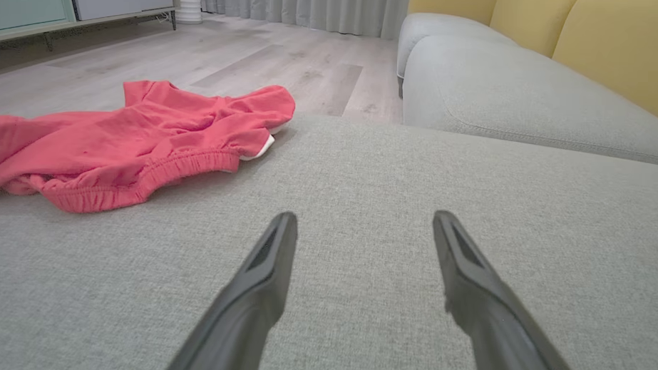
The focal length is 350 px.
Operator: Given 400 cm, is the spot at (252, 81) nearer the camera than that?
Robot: Yep
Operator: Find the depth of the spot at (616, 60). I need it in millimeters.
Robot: 1001 mm
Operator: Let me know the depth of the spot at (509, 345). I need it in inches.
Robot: 2.4 in
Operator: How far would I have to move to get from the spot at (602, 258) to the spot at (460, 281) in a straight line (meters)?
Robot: 0.227 m
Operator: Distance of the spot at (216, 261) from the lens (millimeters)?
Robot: 221 mm
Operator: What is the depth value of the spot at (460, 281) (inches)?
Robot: 3.1 in
